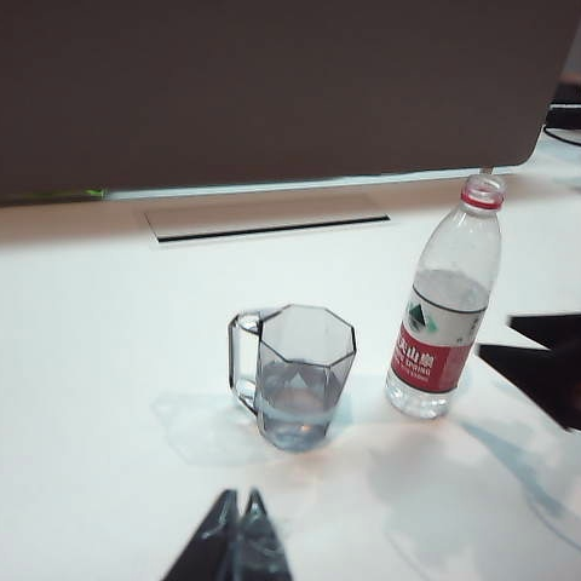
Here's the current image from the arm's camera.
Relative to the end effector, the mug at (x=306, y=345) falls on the right.
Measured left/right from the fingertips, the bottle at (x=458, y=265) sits 14cm right.
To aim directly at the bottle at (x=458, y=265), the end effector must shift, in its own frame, down.
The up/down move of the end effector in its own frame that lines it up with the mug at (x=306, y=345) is 19cm down.
